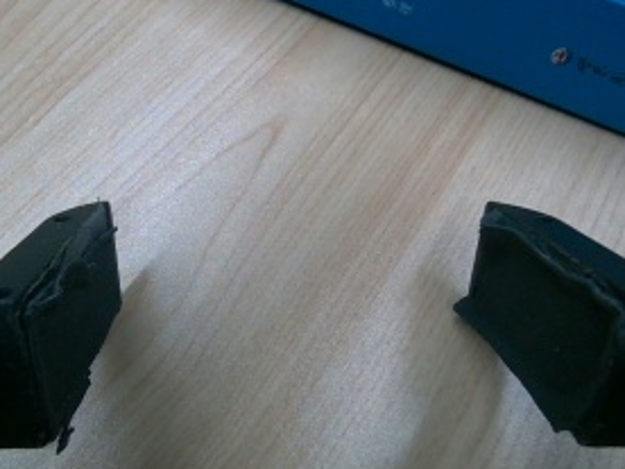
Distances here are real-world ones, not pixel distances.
The segment joining the spot at pixel [458, 191] and the spot at pixel [535, 134] has a length of 28 mm.
The direct distance between the spot at pixel [499, 91] and the spot at pixel [64, 78] works out to 113 mm.
In this image, the depth of the spot at pixel [159, 279] is roughly 102 mm.
In this photo, of the spot at pixel [499, 91] and the spot at pixel [281, 393], the more distant one is the spot at pixel [499, 91].
The scene depth at the spot at pixel [535, 134] is 129 mm.
Relative to the camera, the spot at pixel [458, 191] sits at a depth of 119 mm.
Along the camera's viewing axis, the spot at pixel [64, 78] is 123 mm out.
